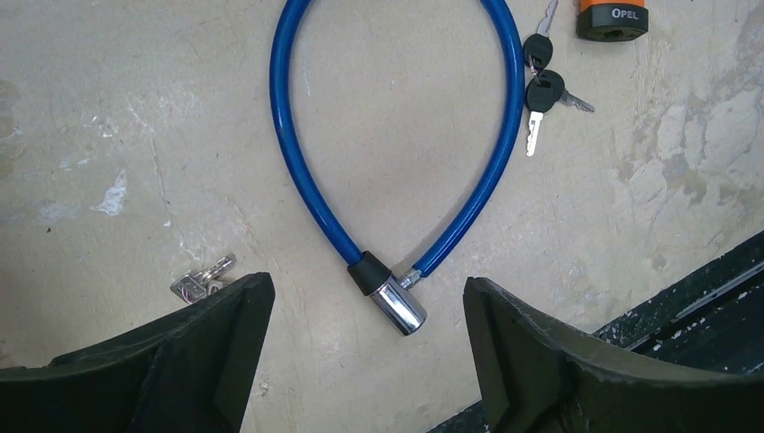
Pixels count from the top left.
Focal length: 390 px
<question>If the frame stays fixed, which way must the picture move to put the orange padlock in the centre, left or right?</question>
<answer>left</answer>
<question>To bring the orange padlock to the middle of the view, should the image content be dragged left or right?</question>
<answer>left</answer>
